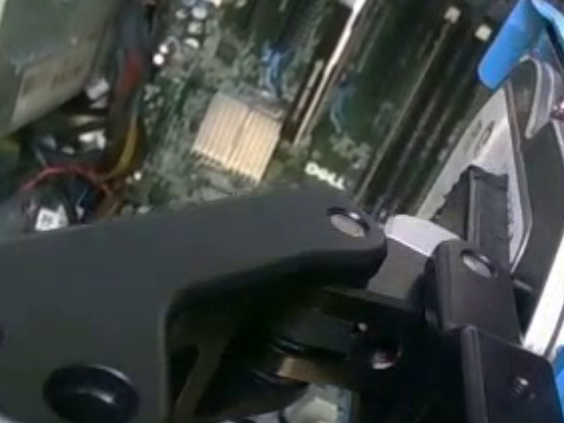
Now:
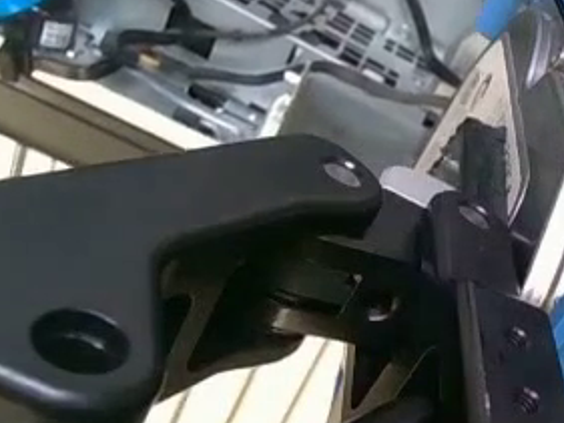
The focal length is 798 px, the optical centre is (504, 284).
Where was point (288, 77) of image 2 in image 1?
hidden
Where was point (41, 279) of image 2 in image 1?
on the gripper
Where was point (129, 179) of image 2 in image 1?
on the gripper
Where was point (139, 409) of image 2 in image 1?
on the gripper
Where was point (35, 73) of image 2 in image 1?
out of view
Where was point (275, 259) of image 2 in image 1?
on the gripper
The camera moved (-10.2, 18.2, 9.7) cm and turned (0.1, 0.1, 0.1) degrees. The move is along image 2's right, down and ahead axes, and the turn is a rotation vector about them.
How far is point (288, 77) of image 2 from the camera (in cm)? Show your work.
Same point in image 1: hidden, so can't triangulate
Depth ≈ 40.0 cm
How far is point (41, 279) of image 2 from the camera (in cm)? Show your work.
Same point in image 1: it moves with the camera, so can't triangulate
Depth ≈ 7.1 cm
